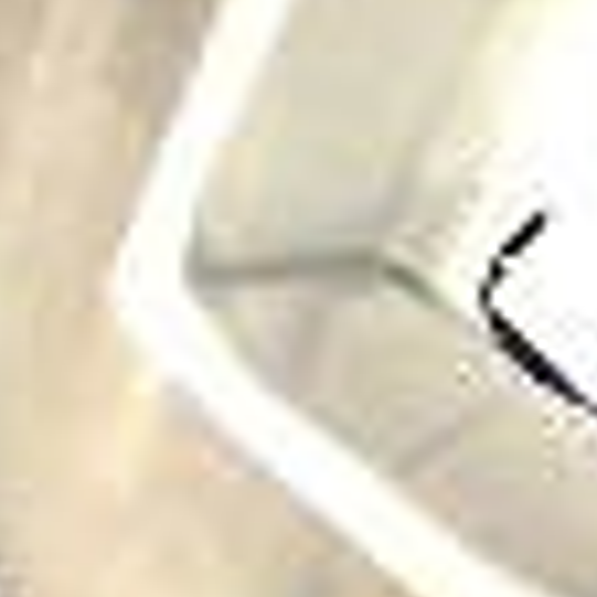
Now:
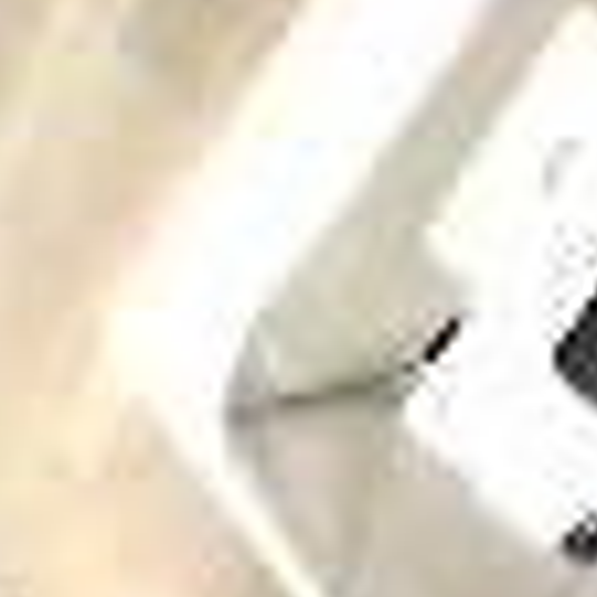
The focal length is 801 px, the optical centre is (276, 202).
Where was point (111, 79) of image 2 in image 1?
[97, 120]
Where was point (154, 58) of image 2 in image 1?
[133, 93]
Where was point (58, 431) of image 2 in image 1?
[98, 470]
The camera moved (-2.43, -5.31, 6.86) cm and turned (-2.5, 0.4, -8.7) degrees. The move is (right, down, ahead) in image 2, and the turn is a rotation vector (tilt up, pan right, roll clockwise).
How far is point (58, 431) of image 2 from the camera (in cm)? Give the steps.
Match in image 1: (98, 470)
Lens distortion: too large to triangulate
Depth ≈ 162.4 cm
